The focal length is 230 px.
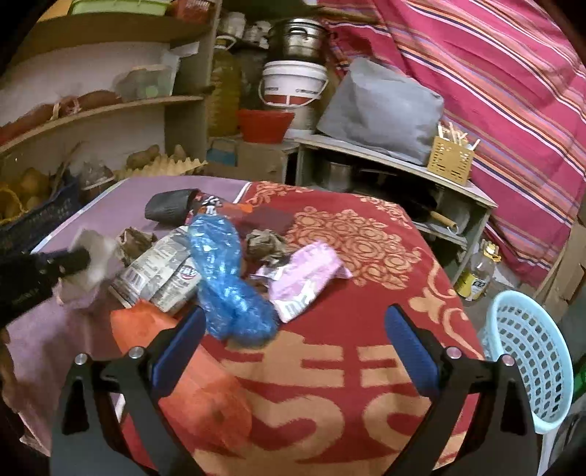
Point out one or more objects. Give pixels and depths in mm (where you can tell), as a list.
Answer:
- pink wrapper (307, 274): 215 mm
- grey cushion (381, 110): 678 mm
- blue plastic bag (227, 278): 177 mm
- orange bag (190, 373): 137 mm
- light blue basket (531, 366)

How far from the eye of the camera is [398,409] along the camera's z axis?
12.9 cm

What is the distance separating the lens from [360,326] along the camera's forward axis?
20.3 centimetres

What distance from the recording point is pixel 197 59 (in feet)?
1.930

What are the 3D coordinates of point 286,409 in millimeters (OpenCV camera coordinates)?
(-5, 123, 130)

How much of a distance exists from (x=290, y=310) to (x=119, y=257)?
0.585ft

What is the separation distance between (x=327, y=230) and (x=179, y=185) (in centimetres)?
32.8

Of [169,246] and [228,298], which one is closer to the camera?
[228,298]

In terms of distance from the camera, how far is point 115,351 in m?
0.125

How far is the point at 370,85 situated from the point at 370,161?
0.323 metres

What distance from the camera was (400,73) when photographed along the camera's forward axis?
2.453ft

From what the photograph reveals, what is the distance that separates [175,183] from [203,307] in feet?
1.258

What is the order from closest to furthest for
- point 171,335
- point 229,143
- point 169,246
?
1. point 171,335
2. point 169,246
3. point 229,143

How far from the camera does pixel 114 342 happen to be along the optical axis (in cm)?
13.1

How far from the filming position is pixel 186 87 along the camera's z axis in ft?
2.153

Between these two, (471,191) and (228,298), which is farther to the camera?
(471,191)

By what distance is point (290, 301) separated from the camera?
0.669 ft

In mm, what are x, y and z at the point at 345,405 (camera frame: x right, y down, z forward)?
(39, 126, 135)
